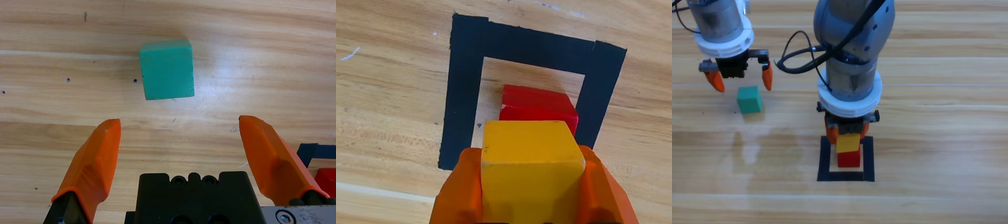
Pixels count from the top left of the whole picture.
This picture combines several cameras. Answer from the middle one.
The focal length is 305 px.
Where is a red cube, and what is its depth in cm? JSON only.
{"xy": [538, 108], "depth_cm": 15.5}
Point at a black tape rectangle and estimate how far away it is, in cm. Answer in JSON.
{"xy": [461, 64], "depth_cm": 18.3}
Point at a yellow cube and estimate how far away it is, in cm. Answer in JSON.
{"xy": [532, 164], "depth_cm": 11.6}
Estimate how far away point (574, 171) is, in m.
0.119
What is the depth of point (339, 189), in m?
0.224
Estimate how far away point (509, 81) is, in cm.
18.7
